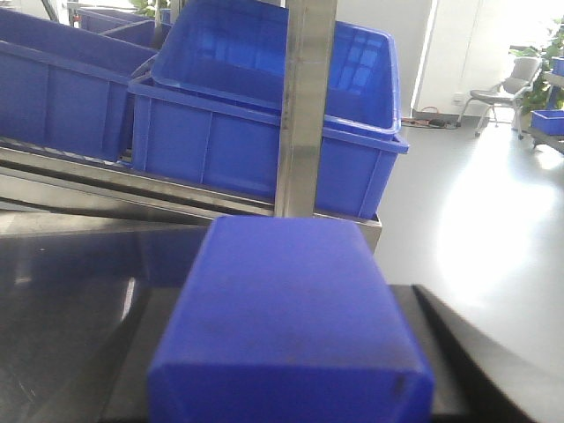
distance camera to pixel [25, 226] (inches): 25.2
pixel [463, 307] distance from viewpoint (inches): 67.4
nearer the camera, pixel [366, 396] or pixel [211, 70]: pixel [366, 396]
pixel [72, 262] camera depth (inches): 22.3
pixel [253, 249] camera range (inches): 3.9
